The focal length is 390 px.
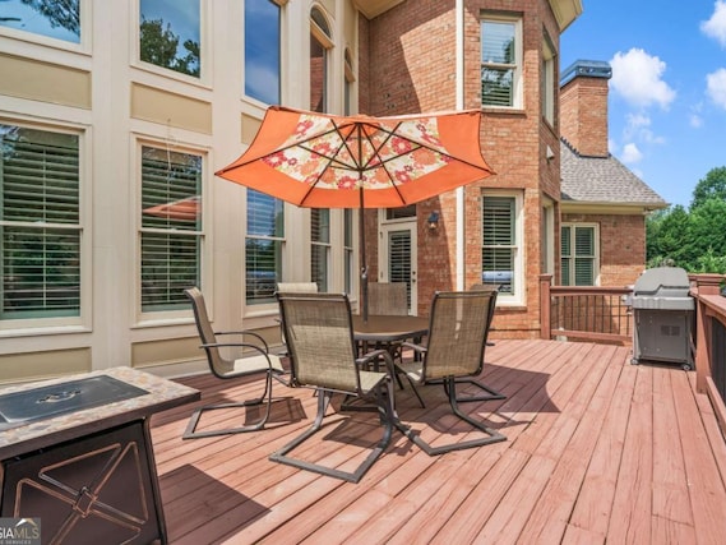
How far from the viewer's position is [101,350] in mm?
4206

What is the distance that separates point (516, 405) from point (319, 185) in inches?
121

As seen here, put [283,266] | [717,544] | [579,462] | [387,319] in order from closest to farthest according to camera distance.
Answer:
[717,544]
[579,462]
[387,319]
[283,266]

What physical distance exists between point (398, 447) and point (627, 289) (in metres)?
5.07

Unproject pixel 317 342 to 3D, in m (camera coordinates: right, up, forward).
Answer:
(-0.31, -0.47, 2.63)

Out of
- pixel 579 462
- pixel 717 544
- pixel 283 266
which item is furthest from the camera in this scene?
pixel 283 266

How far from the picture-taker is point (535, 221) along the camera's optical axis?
282 inches

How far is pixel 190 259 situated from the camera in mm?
4917

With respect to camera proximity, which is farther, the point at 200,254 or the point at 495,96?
the point at 495,96

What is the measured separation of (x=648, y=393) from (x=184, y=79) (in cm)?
634

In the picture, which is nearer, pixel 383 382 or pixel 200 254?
pixel 383 382

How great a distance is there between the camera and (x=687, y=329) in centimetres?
489

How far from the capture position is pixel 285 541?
5.99 feet

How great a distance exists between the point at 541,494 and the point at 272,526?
149cm

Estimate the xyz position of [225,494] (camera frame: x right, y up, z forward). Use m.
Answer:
(-0.78, -1.26, 2.22)

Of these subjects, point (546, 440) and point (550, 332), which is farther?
point (550, 332)

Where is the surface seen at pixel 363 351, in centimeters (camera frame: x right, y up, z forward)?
(0, -84, 415)

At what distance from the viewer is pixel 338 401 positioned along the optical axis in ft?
12.4

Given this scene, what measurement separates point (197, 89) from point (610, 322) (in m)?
9.77

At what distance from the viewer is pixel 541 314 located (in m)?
7.11

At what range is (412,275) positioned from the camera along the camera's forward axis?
774cm

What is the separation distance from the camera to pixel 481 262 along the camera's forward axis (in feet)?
23.6

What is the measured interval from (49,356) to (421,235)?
5863 millimetres
